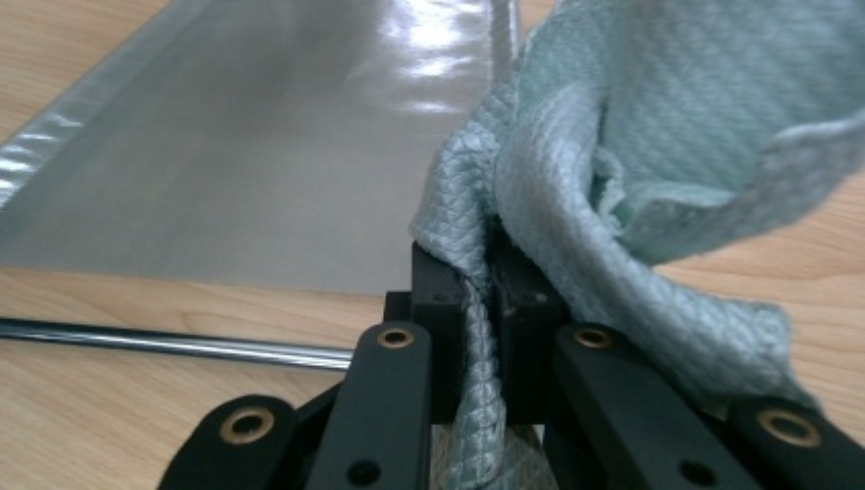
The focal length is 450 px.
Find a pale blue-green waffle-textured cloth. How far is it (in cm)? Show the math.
Pixel: (666, 135)
Edge pixels: (421, 204), (817, 204)
Apparent span = 817 − 421 = 396 px
Physical span ≈ 6.4 cm
Depth = focal length × physical span / apparent span = 450 × 6.4 / 396 = 7.3 cm
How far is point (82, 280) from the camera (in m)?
0.179
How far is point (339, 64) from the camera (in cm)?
28.9
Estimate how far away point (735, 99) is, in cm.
6.8
